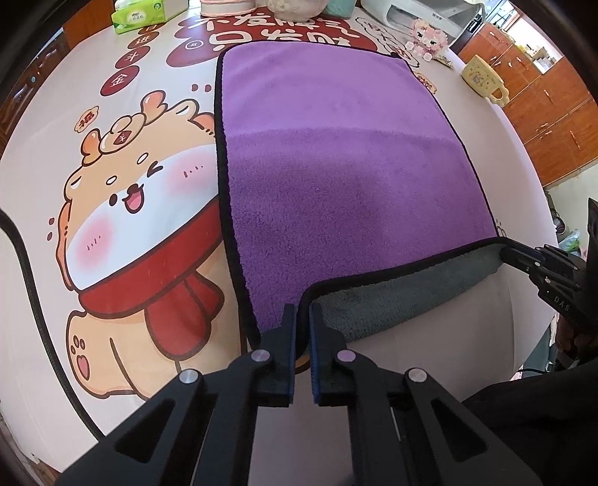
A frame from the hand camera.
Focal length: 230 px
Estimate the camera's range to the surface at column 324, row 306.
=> 14.0 cm
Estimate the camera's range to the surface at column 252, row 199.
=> 14.8 cm
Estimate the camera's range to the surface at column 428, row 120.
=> 21.4 cm
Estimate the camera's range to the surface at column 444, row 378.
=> 15.4 cm
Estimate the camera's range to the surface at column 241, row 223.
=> 14.3 cm
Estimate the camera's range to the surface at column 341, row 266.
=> 15.0 cm
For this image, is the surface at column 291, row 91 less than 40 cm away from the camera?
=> yes
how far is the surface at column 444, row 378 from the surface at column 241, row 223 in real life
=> 21.5 cm
